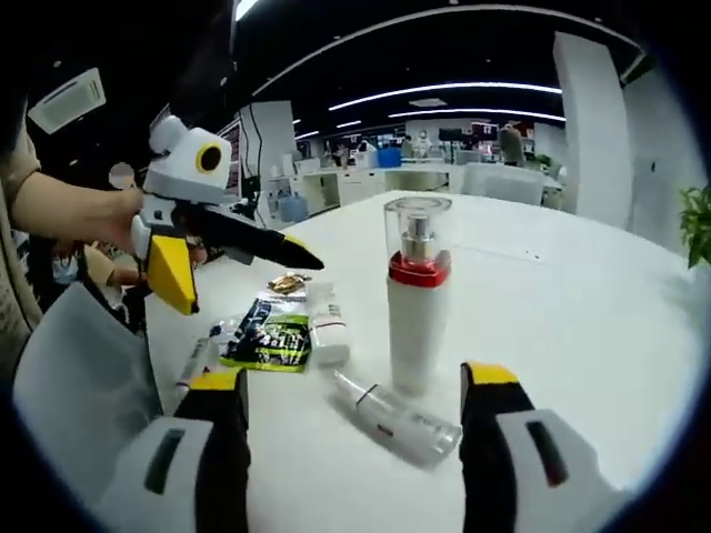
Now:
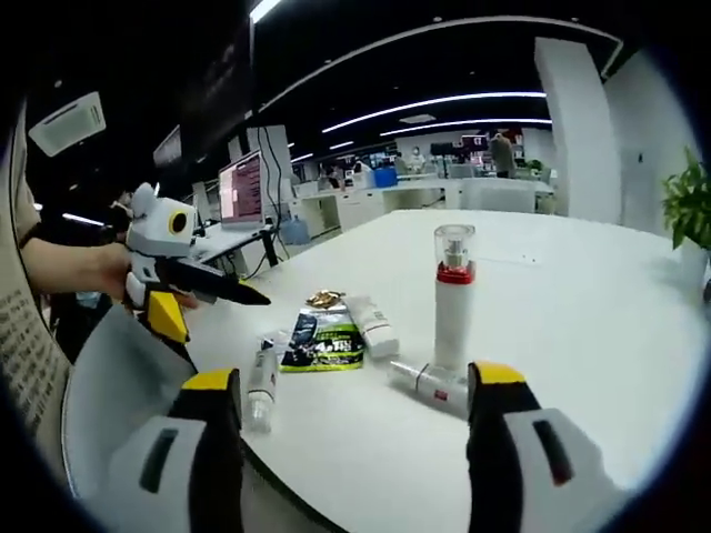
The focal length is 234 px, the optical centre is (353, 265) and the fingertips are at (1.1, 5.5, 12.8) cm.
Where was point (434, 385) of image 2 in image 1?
[378, 416]
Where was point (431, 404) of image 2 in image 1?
[373, 436]
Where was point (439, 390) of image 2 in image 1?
[382, 425]
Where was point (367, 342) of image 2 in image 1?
[312, 342]
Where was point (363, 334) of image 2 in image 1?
[311, 331]
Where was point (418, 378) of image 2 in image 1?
[360, 400]
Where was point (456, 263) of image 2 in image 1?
[419, 254]
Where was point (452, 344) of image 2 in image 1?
[413, 362]
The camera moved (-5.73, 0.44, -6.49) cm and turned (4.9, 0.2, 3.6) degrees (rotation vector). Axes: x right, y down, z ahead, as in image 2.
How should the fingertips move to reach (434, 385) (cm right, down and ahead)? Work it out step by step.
Match in image 1: (378, 416)
Lens distortion: large, but it has little effect on this depth
With the camera's turn undone = (378, 416) rotated by (-4.9, -0.2, -3.6) degrees = (389, 444)
Disparity in y = 444 - 385 = 59 px
Pixels from centre = 444 - 265 = 179 px
Depth = (focal length * move down - pixels from centre * move ahead) / disparity = (234 * 0.44 - 179 * (-6.49)) / 59 = (102.96 - (-1161.71)) / 59 = 1264.67 / 59 = 21.4 cm
Right of the camera: about 8.6 cm
Down from the camera: about 12.8 cm
From the fingertips = (right, down, depth) - fingertips = (8.6, 12.8, 21.4) - (1.1, 5.5, 12.8) = (7.5, 7.3, 8.6) cm
Would closing now pinch that exact spot? no
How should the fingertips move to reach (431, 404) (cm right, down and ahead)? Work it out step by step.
Match in image 1: (373, 436)
Lens distortion: too large to triangulate
Depth by eye: about 20.7 cm
Right of the camera: about 8.3 cm
Down from the camera: about 14.8 cm
From the fingertips = (right, down, depth) - fingertips = (8.3, 14.8, 20.7) - (1.1, 5.5, 12.8) = (7.2, 9.3, 7.9) cm
Would closing now pinch that exact spot? no
